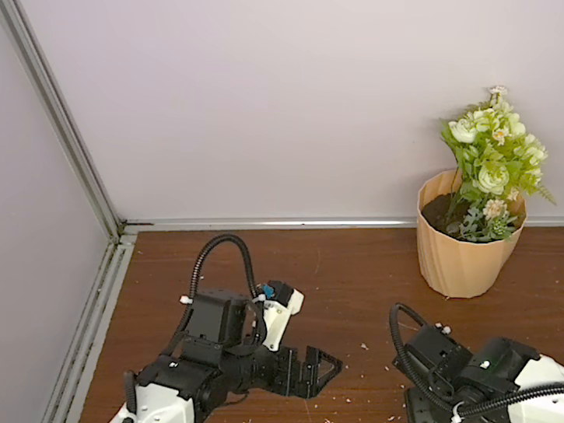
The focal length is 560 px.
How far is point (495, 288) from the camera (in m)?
1.12
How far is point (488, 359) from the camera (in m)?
0.58
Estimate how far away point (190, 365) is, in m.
0.62
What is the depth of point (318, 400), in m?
0.97
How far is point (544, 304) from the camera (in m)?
1.10
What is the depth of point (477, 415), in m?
0.58
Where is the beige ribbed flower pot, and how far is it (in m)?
(456, 268), 1.009 m
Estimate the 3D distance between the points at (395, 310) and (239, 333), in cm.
19.3
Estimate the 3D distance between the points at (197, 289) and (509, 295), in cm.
66.9
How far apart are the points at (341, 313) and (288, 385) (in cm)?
37.7
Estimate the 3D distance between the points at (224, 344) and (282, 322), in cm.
11.9
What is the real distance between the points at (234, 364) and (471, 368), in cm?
29.1
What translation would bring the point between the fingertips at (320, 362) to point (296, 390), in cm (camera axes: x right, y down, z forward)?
-2.7, 2.2, -9.4
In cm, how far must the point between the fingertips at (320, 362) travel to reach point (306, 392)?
10.4
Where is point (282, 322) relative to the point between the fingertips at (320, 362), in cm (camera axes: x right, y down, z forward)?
-4.8, -6.5, -6.9
